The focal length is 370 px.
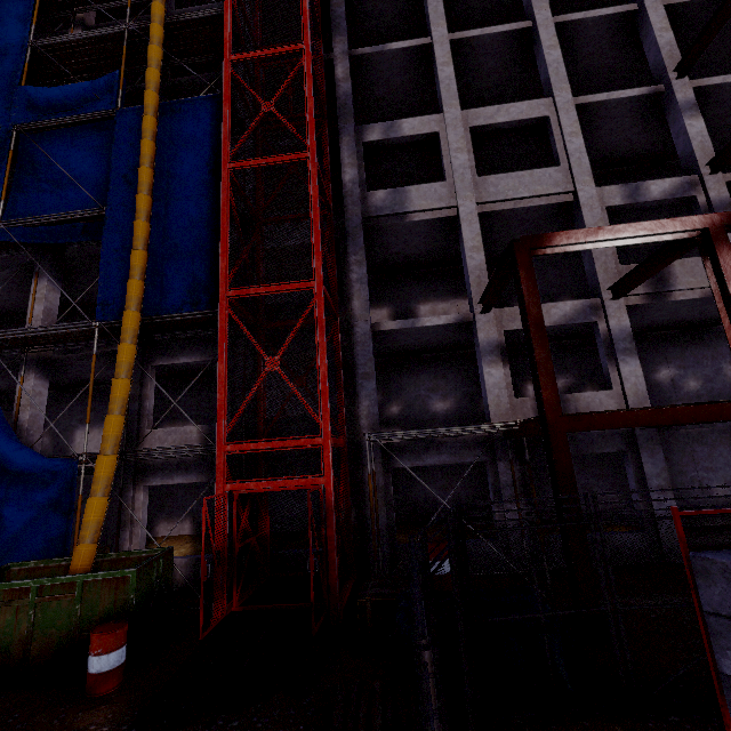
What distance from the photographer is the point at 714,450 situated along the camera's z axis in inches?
551

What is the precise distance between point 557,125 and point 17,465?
66.4 ft

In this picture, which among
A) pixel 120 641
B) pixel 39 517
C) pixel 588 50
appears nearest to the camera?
pixel 120 641

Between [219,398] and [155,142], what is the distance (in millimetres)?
9503

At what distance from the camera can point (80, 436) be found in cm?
1666

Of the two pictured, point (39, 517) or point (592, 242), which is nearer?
point (592, 242)

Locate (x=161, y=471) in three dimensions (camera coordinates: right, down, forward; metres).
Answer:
(-6.61, 3.43, 11.85)

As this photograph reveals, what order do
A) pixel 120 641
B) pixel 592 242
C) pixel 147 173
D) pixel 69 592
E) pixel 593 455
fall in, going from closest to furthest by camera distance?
1. pixel 120 641
2. pixel 69 592
3. pixel 592 242
4. pixel 147 173
5. pixel 593 455

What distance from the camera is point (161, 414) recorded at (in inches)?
650

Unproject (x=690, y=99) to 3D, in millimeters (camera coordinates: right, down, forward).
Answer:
(11377, -9298, 12797)

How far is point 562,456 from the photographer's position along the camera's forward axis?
7.03 metres

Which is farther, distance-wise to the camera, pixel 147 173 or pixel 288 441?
pixel 147 173

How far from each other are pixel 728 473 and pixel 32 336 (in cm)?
2512

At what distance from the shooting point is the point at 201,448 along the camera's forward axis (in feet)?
32.8

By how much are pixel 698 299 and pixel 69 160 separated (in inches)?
872

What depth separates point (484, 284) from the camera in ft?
39.5

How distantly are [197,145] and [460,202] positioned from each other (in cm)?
916

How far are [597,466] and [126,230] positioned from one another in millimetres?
18906

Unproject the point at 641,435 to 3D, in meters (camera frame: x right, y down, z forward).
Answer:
(7.97, 2.03, 10.55)

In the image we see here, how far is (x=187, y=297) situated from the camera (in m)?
11.0

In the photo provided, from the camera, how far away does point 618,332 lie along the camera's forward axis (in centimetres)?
1127

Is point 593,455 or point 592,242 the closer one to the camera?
point 592,242

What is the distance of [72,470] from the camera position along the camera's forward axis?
33.1ft
